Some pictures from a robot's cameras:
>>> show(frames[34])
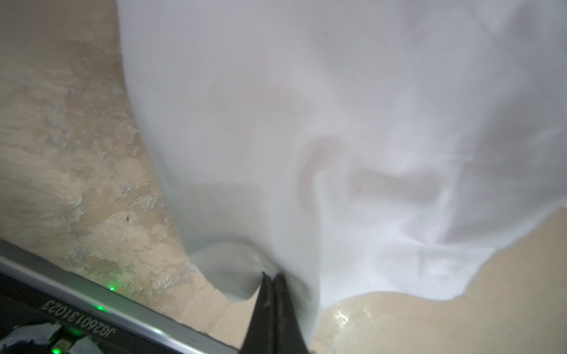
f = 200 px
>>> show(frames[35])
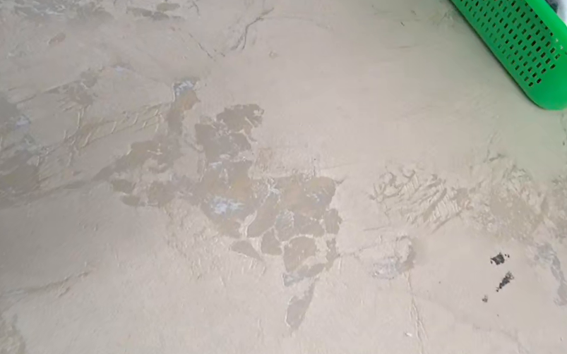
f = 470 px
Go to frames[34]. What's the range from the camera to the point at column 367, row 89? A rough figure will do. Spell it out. Ninety-four millimetres.
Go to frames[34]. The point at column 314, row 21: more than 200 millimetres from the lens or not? No.
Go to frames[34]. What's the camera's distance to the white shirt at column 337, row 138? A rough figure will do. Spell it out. Ninety-nine millimetres.
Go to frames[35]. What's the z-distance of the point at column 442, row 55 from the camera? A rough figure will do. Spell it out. Four hundred seventy-seven millimetres.
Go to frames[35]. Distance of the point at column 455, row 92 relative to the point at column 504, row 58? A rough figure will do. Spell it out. Seventy-six millimetres.
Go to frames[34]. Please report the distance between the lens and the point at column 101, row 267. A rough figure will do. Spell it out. One hundred twenty-one millimetres.
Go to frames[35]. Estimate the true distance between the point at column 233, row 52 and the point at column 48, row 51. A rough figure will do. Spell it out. One hundred thirty-six millimetres.
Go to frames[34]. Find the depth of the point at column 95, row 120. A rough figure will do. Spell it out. One hundred two millimetres.
